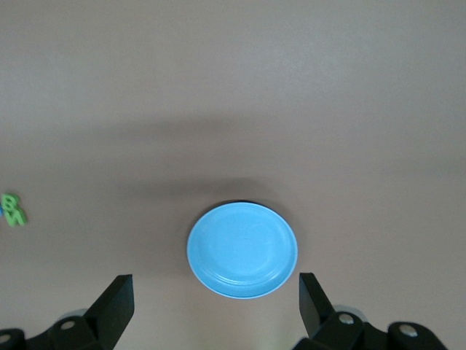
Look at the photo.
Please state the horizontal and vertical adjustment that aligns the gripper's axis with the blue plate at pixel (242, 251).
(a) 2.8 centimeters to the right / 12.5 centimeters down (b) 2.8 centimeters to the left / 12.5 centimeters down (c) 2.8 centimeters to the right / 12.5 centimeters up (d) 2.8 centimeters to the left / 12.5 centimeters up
a
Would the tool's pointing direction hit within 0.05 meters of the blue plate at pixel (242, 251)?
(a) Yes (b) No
b
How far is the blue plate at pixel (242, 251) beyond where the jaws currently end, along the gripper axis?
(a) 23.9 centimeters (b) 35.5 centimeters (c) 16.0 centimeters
b
